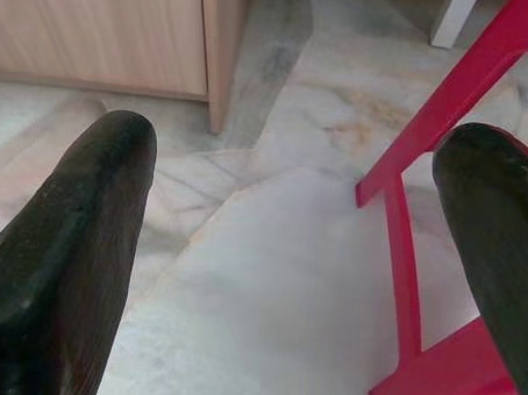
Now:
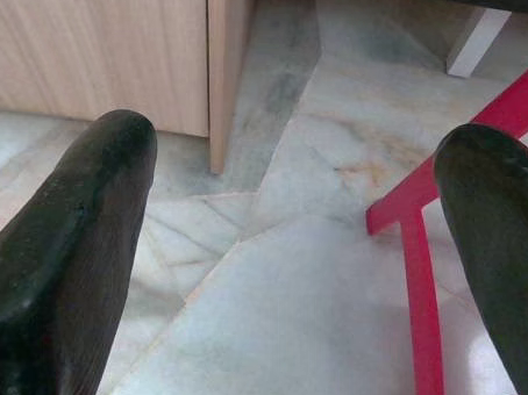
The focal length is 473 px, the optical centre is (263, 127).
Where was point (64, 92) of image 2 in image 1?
[80, 56]
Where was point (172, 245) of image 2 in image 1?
[177, 194]
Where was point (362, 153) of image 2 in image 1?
[350, 115]
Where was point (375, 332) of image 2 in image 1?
[358, 267]
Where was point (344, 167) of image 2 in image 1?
[333, 127]
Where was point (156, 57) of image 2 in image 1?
[159, 19]
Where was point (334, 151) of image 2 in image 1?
[324, 114]
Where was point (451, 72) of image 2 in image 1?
[434, 43]
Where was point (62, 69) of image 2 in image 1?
[78, 34]
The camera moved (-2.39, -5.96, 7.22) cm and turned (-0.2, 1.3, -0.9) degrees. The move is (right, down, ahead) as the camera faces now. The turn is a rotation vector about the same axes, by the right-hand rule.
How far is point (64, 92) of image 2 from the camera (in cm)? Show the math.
In image 1: (80, 56)
Lens distortion: small
Without the rotation = (80, 56) rotated by (0.2, -1.3, 0.9) degrees = (69, 51)
Parallax in y = 51 - 92 = -41 px
Pixels from centre = 51 - 127 = -76 px
Depth = (focal length × move down - pixels from centre × move ahead) / parallax = (473 × (-5.96) - (-76) × 7.22) / (-41) = (-2819.08 - (-548.72)) / (-41) = -2270.36 / (-41) = 55.4 cm
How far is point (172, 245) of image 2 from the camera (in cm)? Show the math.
In image 1: (177, 194)
Lens distortion: small
Without the rotation = (177, 194) rotated by (0.2, -1.3, 0.9) degrees = (165, 191)
Parallax in y = 191 - 245 = -54 px
Pixels from centre = 191 - 127 = 64 px
Depth = (focal length × move down - pixels from centre × move ahead) / parallax = (473 × (-5.96) - 64 × 7.22) / (-54) = (-2819.08 - 462.08) / (-54) = -3281.16 / (-54) = 60.8 cm
